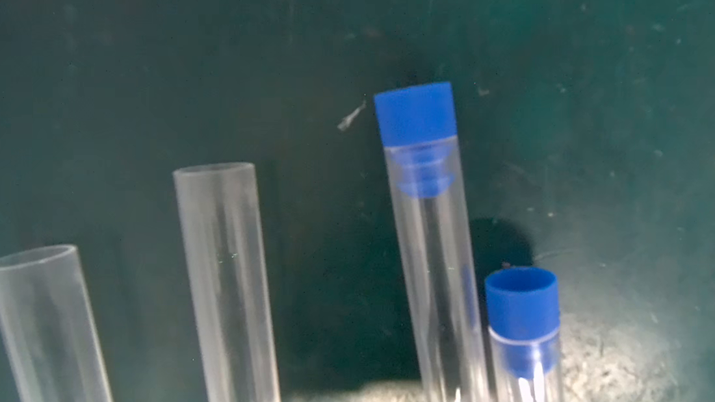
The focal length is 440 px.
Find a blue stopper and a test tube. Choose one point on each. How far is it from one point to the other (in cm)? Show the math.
Blue stopper: pixel (416, 117), depth ≈ 8.2 cm
Test tube: pixel (34, 280), depth ≈ 9.8 cm
Difference in the image plane ≈ 9.2 cm
Depth difference = 9.8 - 8.2 = 1.6 cm
Distance = sqrt(difference in the image plane^2 + depth difference^2) = sqrt(9.2^2 + 1.6^2) = 9.3 cm
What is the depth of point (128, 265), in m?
0.098
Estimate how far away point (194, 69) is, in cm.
9.1
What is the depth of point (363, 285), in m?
0.100
